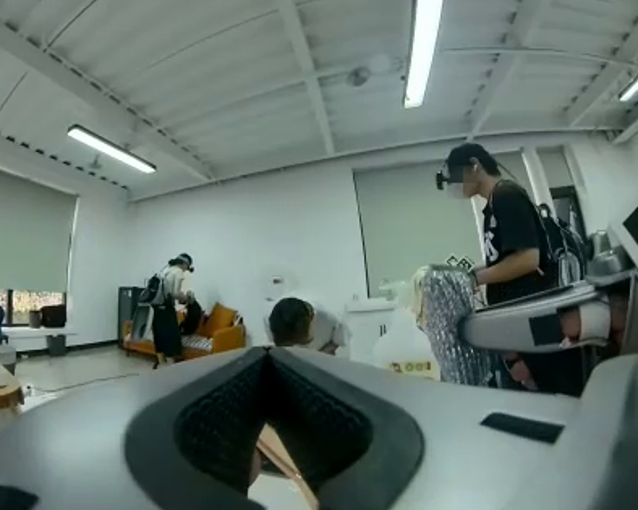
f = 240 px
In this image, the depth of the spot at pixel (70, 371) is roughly 1.86 meters.
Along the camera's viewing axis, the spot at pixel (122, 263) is 3.53 meters out.
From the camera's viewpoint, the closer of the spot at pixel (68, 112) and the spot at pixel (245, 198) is the spot at pixel (68, 112).
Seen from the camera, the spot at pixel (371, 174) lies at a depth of 3.31 meters.
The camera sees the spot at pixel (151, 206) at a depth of 3.63 meters.
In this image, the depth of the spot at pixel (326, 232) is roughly 3.24 meters.
